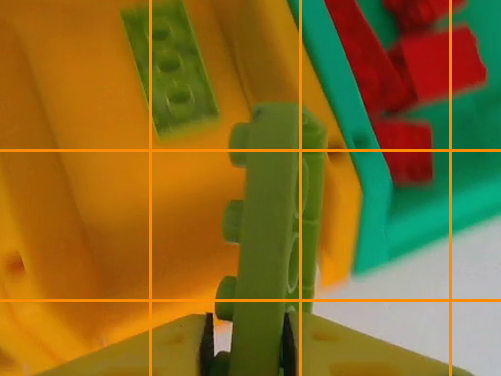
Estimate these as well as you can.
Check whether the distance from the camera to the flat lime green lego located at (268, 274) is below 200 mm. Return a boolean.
true
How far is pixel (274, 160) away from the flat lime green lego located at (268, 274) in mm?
around 22 mm
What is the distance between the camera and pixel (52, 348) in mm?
around 148 mm
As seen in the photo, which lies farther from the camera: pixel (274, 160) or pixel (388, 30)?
pixel (388, 30)
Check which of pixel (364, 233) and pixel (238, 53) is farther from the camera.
pixel (238, 53)
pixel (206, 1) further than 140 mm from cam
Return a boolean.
true
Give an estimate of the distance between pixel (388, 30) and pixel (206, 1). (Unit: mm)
around 100 mm
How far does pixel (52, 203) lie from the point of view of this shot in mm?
around 176 mm
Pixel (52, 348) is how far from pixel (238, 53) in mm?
around 143 mm
